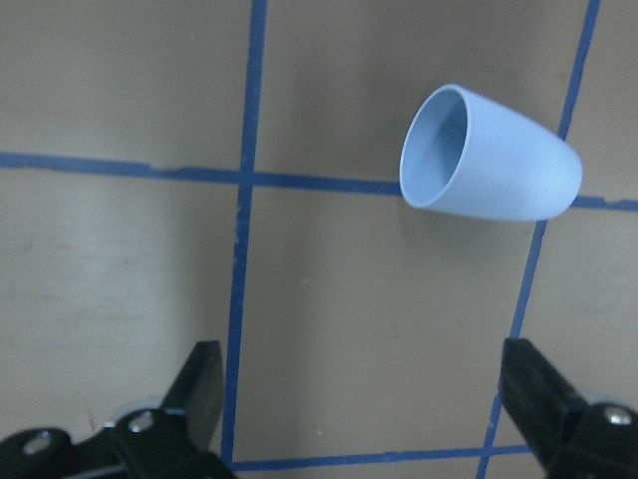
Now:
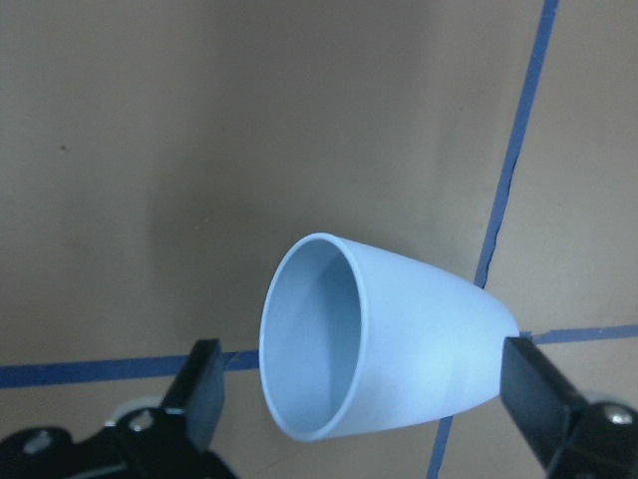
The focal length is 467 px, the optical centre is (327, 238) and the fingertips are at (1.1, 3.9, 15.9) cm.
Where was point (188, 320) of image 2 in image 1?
[358, 156]
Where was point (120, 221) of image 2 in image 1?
[324, 88]
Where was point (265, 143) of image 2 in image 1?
[409, 38]
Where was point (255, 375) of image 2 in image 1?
[394, 200]
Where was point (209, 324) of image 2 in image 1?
[369, 160]
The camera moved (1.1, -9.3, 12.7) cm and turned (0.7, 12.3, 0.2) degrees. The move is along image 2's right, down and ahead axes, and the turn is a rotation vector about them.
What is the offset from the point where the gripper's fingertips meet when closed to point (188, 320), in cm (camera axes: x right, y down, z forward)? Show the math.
Same point in image 1: (358, 156)
Lens distortion: small
Without the rotation = (358, 156) rotated by (-0.7, -12.3, -0.2) degrees = (257, 161)
Parallax in y = 161 - 320 = -159 px
Pixels from centre = 161 - 238 = -77 px
Depth = (focal length × move down - pixels from centre × move ahead) / parallax = (467 × (-9.3) - (-77) × 12.7) / (-159) = (-4343.1 - (-977.9)) / (-159) = -3365.2 / (-159) = 21.2 cm
Right of the camera = (x - centre x) × depth / focal length = (188 - 327) × 21.2 / 467 = -6.3 cm
Down from the camera = (y - centre y) × depth / focal length = (320 - 238) × 21.2 / 467 = 3.7 cm
Offset = (right, down, depth) - fingertips = (-6.3, 3.7, 21.2) - (1.1, 3.9, 15.9) = (-7.4, -0.2, 5.3) cm
Between the fingers? no
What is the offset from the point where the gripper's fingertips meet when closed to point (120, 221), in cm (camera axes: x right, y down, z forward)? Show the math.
Same point in image 1: (324, 88)
Lens distortion: small
Without the rotation = (324, 88) rotated by (-0.7, -12.3, -0.2) degrees = (222, 91)
Parallax in y = 91 - 221 = -130 px
Pixels from centre = 91 - 238 = -147 px
Depth = (focal length × move down - pixels from centre × move ahead) / parallax = (467 × (-9.3) - (-147) × 12.7) / (-130) = (-4343.1 - (-1866.9)) / (-130) = -2476.2 / (-130) = 19.0 cm
Right of the camera = (x - centre x) × depth / focal length = (120 - 327) × 19.0 / 467 = -8.4 cm
Down from the camera = (y - centre y) × depth / focal length = (221 - 238) × 19.0 / 467 = -0.7 cm
Offset = (right, down, depth) - fingertips = (-8.4, -0.7, 19.0) - (1.1, 3.9, 15.9) = (-9.5, -4.6, 3.1) cm
Between the fingers? no
